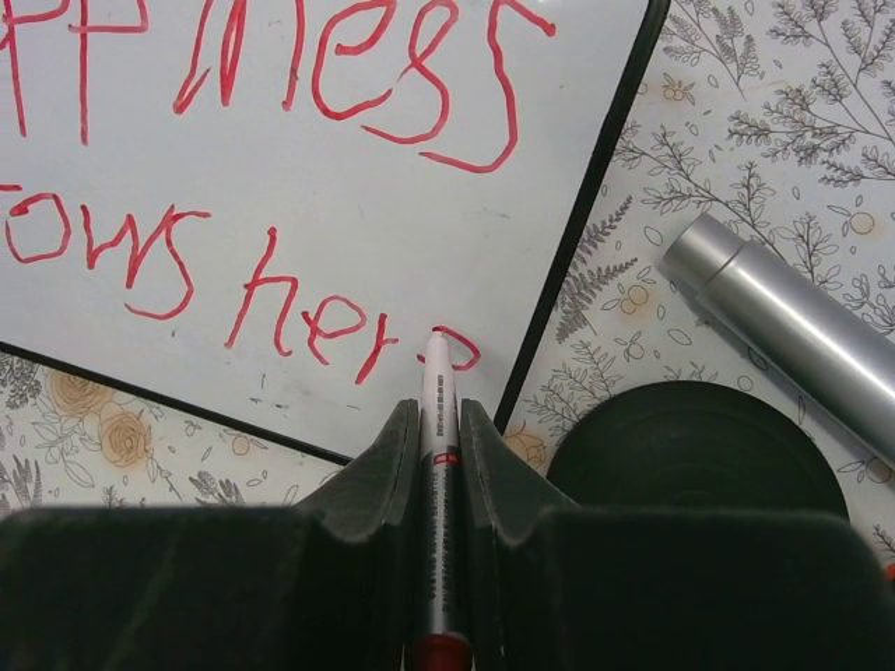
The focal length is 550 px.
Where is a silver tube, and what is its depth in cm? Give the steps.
Location: (834, 357)
Opposite edges: (774, 365), (831, 299)
Apparent size = √((831 - 774)² + (365 - 299)²) = 87 px
Physical size ≈ 3.0 cm
Depth = focal length × physical size / apparent size = 550 × 3.0 / 87 = 19.0 cm
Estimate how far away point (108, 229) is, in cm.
20.5
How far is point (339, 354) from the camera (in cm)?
21.4
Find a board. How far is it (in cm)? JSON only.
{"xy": [256, 195], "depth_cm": 18.8}
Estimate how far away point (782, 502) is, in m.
0.203
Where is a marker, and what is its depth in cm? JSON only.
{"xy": [439, 643], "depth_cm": 7.7}
